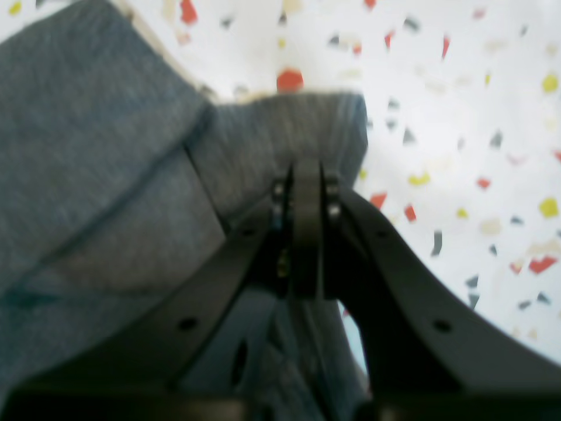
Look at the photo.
1. How far is the surface at 166,188 from where the picture was taken? Tell me briefly.
Looks like 148 millimetres.
2. camera to the surface at 515,118 distance pls
Tell me briefly.
Estimated at 166 millimetres.
3. Need to know the nearer one: the t-shirt seen at 56,145 or the surface at 321,187. Answer in a sentence.
It's the surface at 321,187.
4. Please verify whether the lens is less than 100 millimetres from the surface at 523,120.
no
5. Camera distance of the surface at 6,132? Tell me briefly.
Approximately 148 millimetres.
6. Distance of the surface at 94,116 from the lens? Answer in a sentence.
It's 147 millimetres away.
